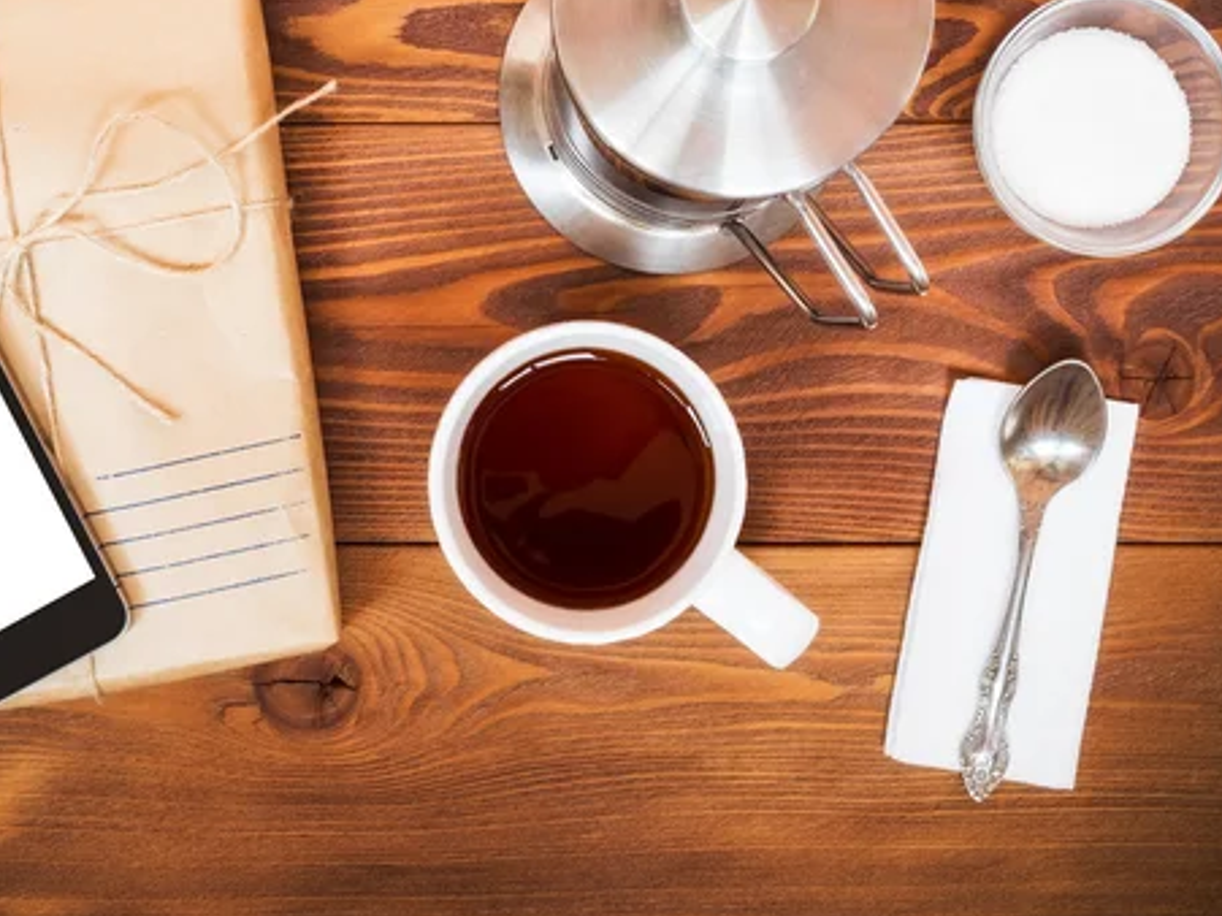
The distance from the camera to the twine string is 56cm.
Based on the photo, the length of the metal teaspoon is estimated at 14cm.
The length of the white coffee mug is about 13cm.
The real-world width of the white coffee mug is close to 9cm.
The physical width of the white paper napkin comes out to 6cm.
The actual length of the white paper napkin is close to 13cm.
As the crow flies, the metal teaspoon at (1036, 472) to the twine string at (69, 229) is 31cm.
